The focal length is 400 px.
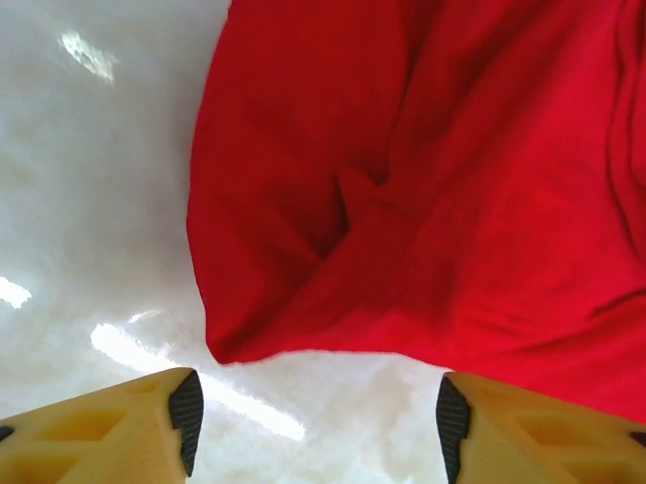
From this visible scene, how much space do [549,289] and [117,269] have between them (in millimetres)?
142

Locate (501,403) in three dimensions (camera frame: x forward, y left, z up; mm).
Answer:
(74, -35, -30)

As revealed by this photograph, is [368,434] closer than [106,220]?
No

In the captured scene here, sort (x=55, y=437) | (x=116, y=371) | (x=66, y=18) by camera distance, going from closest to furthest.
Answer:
1. (x=55, y=437)
2. (x=66, y=18)
3. (x=116, y=371)

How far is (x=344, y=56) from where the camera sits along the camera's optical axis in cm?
10.6

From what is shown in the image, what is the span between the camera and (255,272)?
10.7 cm

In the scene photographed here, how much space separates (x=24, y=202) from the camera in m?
0.101

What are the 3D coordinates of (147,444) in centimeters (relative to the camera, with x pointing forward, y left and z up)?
(6.8, 2.9, -3.4)

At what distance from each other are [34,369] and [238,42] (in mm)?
108

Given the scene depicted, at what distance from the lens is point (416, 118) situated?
112mm

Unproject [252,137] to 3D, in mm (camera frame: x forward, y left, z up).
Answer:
(107, 17, 29)

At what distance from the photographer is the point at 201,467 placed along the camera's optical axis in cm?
14.1

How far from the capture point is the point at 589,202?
0.139m

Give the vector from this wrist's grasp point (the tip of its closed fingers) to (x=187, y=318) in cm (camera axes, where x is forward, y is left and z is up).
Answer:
(3.0, 4.1, 1.2)

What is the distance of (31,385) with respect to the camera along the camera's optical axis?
4.53 inches

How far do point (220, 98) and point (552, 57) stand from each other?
9.1 cm

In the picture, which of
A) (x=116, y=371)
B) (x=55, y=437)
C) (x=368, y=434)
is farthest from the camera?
(x=368, y=434)

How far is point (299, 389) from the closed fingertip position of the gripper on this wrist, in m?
0.054

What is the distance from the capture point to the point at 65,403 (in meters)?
0.073

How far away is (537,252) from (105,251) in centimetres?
13.8

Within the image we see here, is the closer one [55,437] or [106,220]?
[55,437]

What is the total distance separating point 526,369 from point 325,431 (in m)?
0.079

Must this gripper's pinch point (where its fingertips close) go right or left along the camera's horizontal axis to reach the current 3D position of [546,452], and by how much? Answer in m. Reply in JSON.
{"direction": "right", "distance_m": 0.034}

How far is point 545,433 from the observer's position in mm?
73

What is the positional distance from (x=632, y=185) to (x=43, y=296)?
0.193m

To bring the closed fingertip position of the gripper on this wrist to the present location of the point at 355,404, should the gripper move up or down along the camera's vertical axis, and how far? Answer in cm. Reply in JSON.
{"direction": "down", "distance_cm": 2.8}

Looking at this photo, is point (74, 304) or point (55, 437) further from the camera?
point (74, 304)
